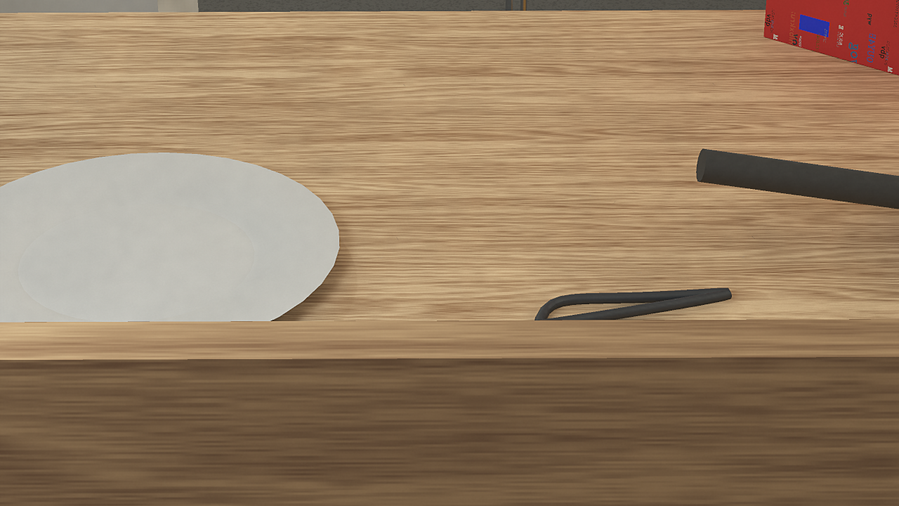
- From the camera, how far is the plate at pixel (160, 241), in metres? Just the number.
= 1.36
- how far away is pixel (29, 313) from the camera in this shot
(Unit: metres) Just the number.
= 1.27
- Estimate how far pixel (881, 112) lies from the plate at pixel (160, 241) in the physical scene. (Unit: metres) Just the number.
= 0.55
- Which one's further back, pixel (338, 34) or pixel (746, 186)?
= pixel (338, 34)
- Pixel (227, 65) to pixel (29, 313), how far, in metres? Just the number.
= 0.39
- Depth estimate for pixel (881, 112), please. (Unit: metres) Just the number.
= 1.53
